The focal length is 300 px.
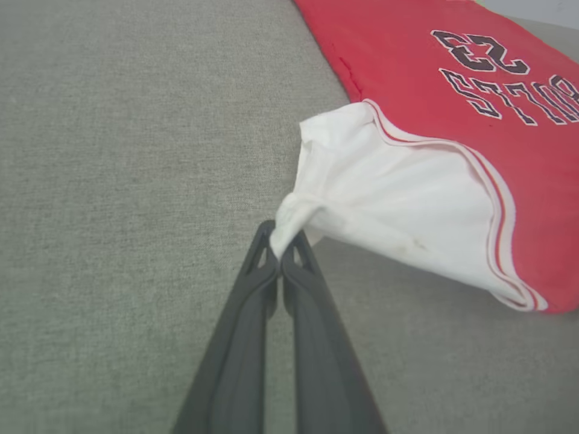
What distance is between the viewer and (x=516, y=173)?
0.661 ft

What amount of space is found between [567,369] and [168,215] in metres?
0.236

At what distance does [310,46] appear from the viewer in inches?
10.01

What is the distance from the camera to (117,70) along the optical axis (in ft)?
0.676

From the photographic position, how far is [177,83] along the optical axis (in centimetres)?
20.7

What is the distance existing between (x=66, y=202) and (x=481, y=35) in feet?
1.394

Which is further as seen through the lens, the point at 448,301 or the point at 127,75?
the point at 127,75

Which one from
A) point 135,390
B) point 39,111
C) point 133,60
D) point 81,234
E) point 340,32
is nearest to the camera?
point 135,390

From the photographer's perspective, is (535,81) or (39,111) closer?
(39,111)

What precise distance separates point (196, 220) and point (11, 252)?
0.089 meters

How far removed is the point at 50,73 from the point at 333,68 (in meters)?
0.210

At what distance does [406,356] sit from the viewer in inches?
5.88

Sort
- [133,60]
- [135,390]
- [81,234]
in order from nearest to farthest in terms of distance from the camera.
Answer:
1. [135,390]
2. [81,234]
3. [133,60]

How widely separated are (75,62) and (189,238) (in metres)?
0.170

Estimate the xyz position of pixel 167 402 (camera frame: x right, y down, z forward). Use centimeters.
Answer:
(-5.2, 8.0, 12.7)

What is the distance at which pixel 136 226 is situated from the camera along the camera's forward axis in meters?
0.154

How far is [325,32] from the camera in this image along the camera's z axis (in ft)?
0.876

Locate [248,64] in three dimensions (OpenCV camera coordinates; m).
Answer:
(-0.032, -0.120, 0.228)

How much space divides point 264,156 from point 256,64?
0.096m

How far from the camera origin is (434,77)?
0.256 meters

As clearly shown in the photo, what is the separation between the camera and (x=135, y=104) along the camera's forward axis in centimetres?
19.1

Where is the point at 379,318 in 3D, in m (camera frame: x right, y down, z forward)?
(0.047, 0.053, 0.154)

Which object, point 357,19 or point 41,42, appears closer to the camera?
point 41,42
